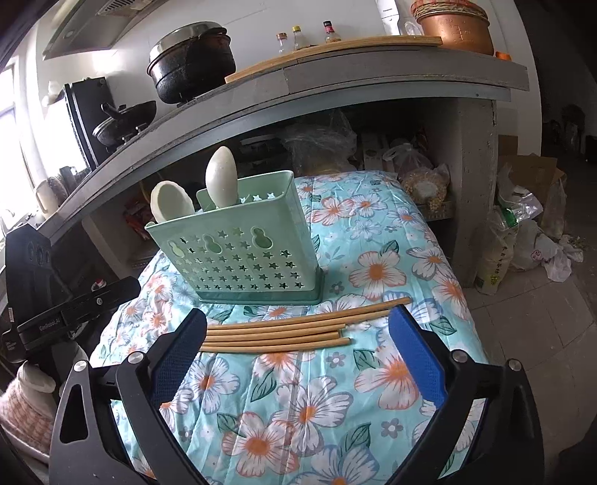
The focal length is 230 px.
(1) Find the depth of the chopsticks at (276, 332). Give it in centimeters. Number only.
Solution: 23.2
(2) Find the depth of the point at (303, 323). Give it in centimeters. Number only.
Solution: 23.3
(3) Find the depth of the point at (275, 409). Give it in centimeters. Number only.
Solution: 17.0
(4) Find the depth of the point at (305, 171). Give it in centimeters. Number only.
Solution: 68.3
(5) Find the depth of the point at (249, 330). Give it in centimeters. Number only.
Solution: 24.4
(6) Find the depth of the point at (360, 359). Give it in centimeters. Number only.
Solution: 19.1
